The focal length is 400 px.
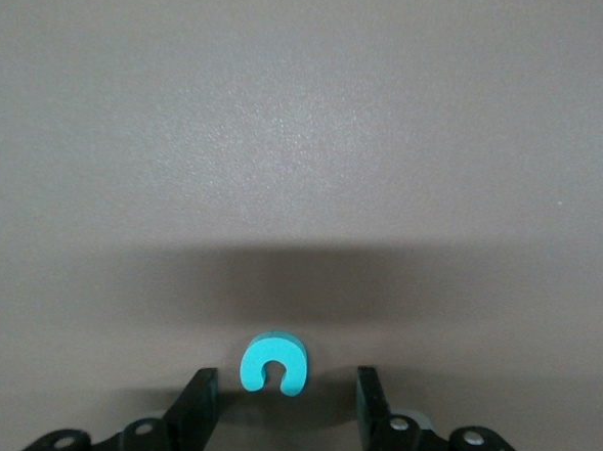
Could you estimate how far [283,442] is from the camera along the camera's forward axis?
0.152 meters

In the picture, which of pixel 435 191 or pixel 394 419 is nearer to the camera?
pixel 394 419

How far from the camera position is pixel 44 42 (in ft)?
0.482

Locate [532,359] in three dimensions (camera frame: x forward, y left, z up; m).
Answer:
(0.152, -0.092, -0.053)

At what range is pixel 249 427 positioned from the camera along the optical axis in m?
0.152

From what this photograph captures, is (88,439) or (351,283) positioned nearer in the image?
(88,439)

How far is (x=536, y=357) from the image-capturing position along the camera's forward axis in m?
0.152

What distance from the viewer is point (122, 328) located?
151 mm

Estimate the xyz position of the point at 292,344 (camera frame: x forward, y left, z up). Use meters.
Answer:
(0.143, 0.003, -0.043)

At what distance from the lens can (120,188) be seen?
149mm

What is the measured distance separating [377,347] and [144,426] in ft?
0.278

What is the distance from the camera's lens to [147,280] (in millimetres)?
150

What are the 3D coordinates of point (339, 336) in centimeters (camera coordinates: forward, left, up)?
(15.1, -1.5, -4.3)

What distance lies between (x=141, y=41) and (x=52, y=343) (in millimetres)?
118

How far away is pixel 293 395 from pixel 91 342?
7.9cm

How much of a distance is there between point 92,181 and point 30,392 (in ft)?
0.277

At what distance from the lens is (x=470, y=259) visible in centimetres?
15.0

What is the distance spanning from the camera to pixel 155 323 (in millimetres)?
151

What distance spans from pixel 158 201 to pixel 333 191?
65 millimetres

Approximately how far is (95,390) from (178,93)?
0.117 m

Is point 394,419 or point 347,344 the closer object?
point 394,419
